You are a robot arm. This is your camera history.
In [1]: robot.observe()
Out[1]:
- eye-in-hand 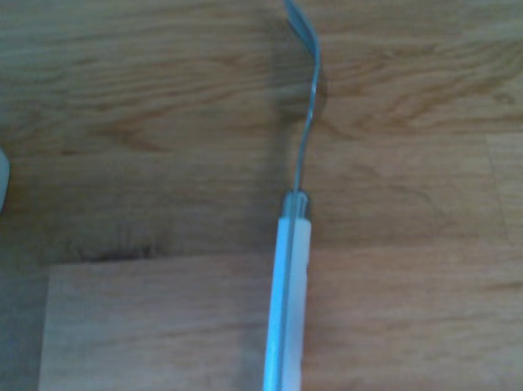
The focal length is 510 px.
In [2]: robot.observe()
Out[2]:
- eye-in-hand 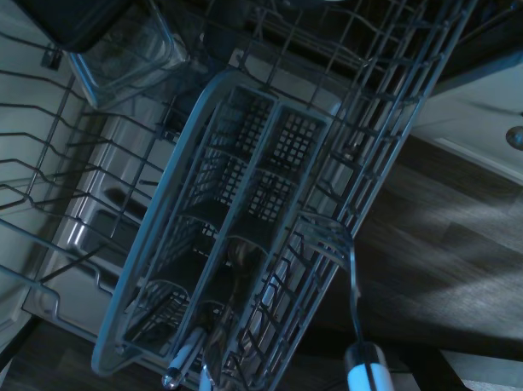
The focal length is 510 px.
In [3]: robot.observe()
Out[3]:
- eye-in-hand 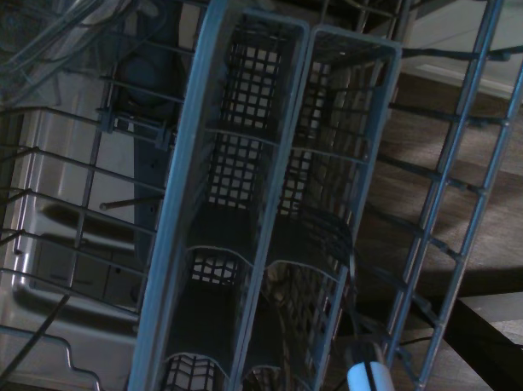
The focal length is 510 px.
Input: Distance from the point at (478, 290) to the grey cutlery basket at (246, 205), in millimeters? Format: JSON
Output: {"estimate_mm": 888}
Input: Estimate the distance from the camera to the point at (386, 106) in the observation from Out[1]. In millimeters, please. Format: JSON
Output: {"estimate_mm": 250}
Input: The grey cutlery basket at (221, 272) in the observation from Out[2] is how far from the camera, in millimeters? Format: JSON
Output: {"estimate_mm": 477}
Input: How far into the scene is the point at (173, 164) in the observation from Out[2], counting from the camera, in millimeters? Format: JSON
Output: {"estimate_mm": 322}
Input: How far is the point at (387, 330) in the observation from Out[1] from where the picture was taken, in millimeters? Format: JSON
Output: {"estimate_mm": 209}
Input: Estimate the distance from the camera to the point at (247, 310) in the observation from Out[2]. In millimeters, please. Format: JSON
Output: {"estimate_mm": 418}
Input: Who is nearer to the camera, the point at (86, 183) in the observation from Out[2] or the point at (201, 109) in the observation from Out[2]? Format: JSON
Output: {"estimate": "point at (201, 109) in the observation from Out[2]"}
